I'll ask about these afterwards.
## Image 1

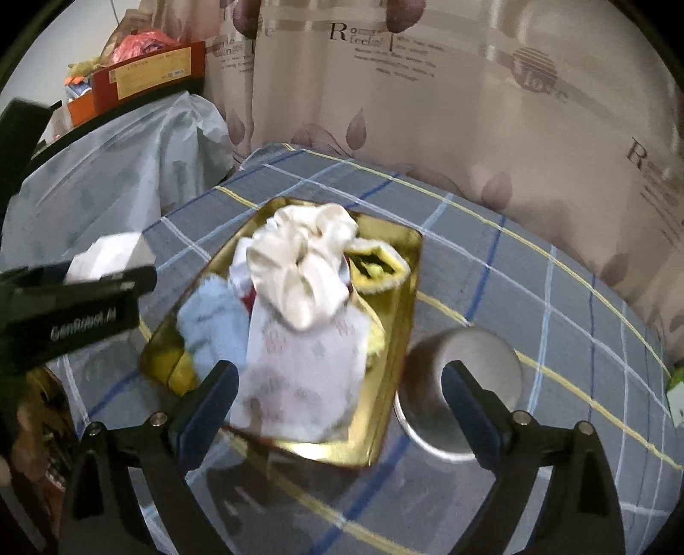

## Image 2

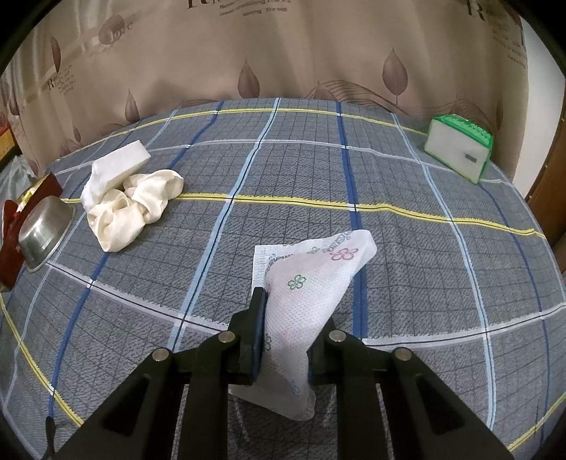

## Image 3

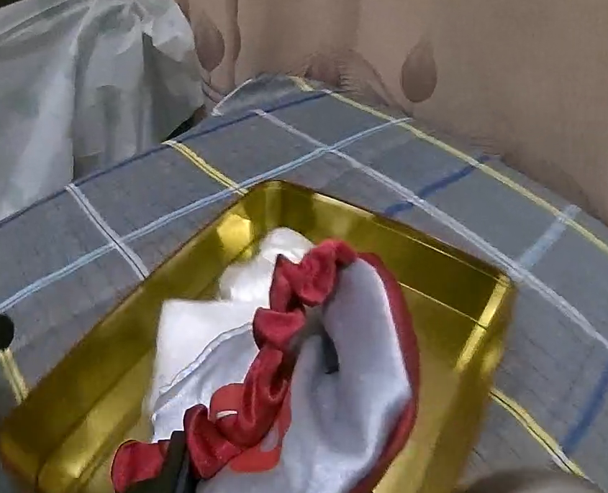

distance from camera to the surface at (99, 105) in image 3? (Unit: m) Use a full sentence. The camera is separated from the surface at (99, 105) in image 3 by 0.710 m.
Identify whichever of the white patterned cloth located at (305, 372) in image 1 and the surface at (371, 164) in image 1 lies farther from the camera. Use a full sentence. Of the white patterned cloth located at (305, 372) in image 1 and the surface at (371, 164) in image 1, the camera is farther from the surface at (371, 164) in image 1.
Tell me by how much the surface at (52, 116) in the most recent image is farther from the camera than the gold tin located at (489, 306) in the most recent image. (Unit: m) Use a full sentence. Relative to the camera, the surface at (52, 116) in the most recent image is deeper than the gold tin located at (489, 306) in the most recent image by 0.397 m.
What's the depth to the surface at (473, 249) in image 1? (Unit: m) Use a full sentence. Seen from the camera, the surface at (473, 249) in image 1 lies at a depth of 0.330 m.
